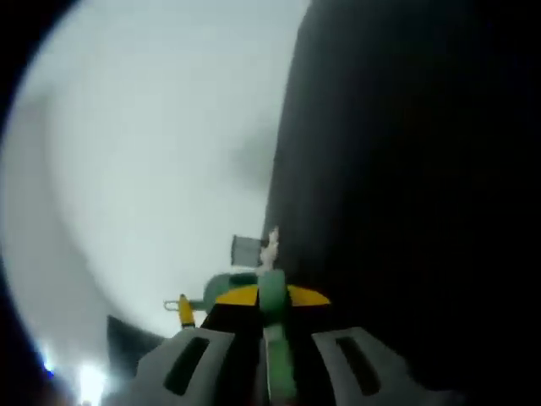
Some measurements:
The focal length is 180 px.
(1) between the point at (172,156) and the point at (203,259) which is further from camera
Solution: the point at (203,259)
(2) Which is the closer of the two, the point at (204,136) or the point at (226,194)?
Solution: the point at (204,136)
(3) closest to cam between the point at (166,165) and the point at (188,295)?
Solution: the point at (166,165)
